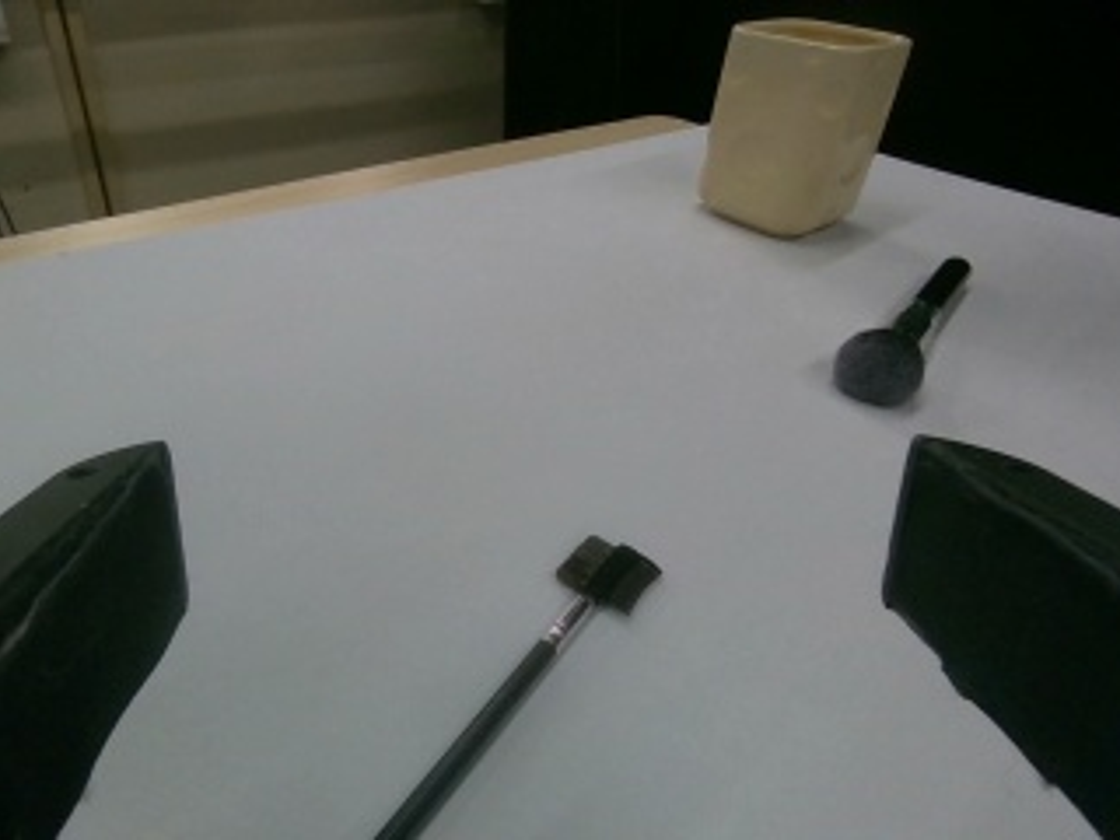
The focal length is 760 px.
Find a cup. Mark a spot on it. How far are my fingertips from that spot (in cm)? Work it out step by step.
Where the fingertips would meet: pixel (523, 471), depth ≈ 11.4 cm
Cup: pixel (810, 71), depth ≈ 40.7 cm
Forward = object depth - fingertip depth = 40.7 - 11.4 = 29.3 cm
Right of the fingertips ≈ 18.0 cm
Down from the fingertips ≈ -19.6 cm
Distance = √(forward² + right² + down²) = √(29.3² + 18.0² + (-19.6)²) = 39.6 cm
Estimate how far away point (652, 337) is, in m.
0.36
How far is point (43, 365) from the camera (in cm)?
31.9
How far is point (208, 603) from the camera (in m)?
0.22
